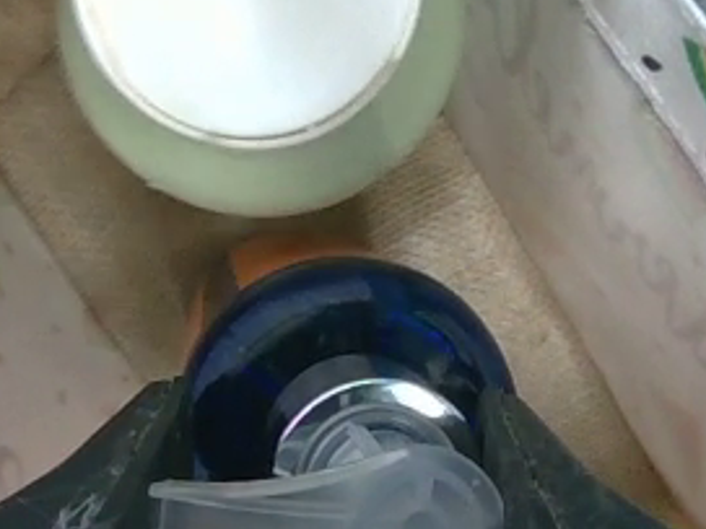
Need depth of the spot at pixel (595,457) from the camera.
30.1 centimeters

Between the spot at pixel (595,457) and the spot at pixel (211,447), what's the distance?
18.3 centimeters

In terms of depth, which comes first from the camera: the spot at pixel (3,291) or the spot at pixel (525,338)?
the spot at pixel (3,291)

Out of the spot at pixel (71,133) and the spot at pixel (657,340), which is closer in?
the spot at pixel (657,340)

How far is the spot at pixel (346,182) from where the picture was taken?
16.9 centimeters

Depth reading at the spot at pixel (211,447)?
14.7 centimeters

